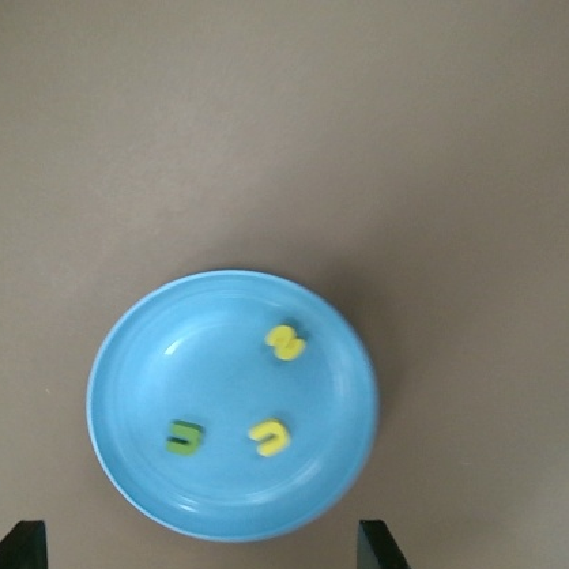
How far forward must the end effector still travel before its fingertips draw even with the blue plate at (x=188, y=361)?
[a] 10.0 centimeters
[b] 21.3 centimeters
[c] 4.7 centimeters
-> [b]
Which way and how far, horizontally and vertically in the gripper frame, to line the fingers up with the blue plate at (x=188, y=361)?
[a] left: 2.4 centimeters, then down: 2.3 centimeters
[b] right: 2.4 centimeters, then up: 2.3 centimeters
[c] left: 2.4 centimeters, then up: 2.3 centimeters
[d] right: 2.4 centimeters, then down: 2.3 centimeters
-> [c]
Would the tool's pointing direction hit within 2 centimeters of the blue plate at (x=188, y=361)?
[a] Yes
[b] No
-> [b]
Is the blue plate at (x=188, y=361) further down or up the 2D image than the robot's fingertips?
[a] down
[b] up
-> [b]
